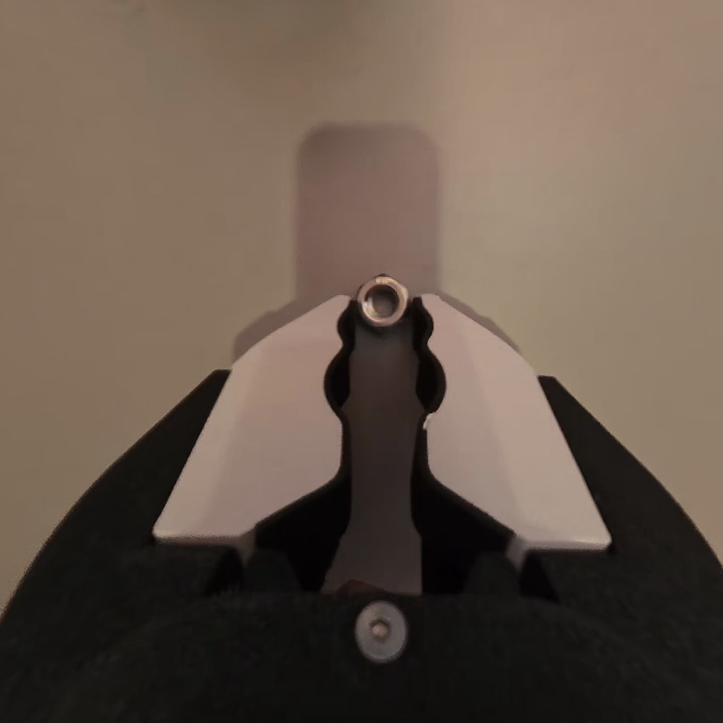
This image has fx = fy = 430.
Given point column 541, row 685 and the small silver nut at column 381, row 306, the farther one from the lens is the small silver nut at column 381, row 306.
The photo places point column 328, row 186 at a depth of 14.4 cm.
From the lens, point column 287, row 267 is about 14.9 cm away.
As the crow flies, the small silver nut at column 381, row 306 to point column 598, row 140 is 9.0 cm.
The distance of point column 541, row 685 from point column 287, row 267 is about 13.0 cm.
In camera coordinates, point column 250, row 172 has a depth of 14.6 cm.
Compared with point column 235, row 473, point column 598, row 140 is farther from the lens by 5.9 cm.
